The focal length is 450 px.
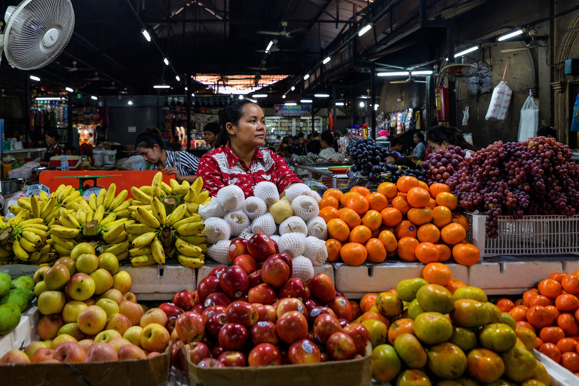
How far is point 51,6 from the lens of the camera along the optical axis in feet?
11.6

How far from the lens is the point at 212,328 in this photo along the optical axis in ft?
5.56

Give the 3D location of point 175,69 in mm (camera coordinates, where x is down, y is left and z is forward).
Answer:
(-6253, 5781, 22965)

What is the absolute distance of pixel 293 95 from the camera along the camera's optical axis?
3076 cm

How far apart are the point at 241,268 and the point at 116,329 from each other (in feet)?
1.93

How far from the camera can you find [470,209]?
2528mm

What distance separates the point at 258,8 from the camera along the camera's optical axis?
15.8 m

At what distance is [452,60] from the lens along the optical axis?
8.38 metres

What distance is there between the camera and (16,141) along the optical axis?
11.9 metres

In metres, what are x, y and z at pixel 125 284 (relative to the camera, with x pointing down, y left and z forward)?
(0.45, 0.80, 2.19)

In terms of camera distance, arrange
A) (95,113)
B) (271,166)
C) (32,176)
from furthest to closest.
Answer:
(95,113) → (32,176) → (271,166)

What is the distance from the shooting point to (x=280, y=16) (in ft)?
49.7

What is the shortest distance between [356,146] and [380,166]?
24cm

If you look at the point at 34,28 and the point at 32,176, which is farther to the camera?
the point at 32,176

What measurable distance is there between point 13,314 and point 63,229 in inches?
22.3

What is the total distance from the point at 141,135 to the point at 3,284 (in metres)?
3.39

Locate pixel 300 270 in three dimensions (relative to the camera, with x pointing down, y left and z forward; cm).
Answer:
(37, -5, 212)

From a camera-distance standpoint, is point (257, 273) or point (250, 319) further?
point (257, 273)

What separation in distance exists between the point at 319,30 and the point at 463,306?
13.8m

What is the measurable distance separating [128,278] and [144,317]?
0.29m

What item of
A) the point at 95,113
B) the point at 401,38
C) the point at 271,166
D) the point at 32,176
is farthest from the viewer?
the point at 95,113

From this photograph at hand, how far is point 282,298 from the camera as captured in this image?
1850mm
